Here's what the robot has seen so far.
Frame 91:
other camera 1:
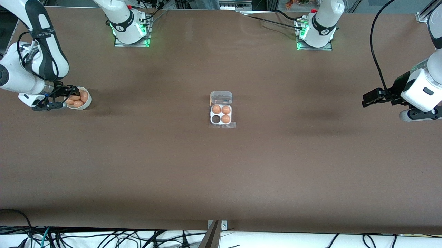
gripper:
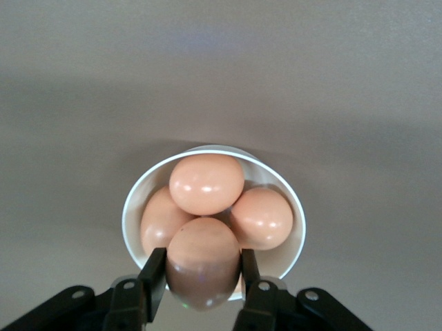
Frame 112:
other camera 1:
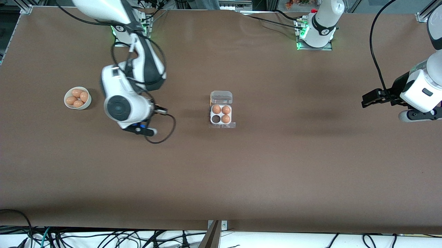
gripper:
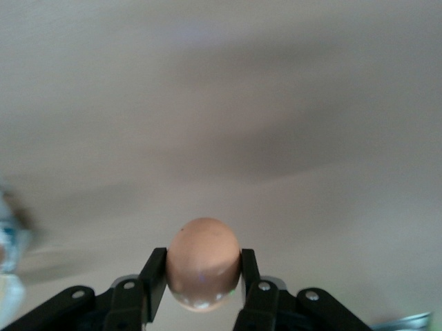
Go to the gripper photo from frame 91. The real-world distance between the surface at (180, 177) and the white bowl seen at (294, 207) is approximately three inches.
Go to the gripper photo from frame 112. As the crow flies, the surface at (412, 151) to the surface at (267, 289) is twelve inches.
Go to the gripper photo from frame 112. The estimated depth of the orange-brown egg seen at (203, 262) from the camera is six inches.
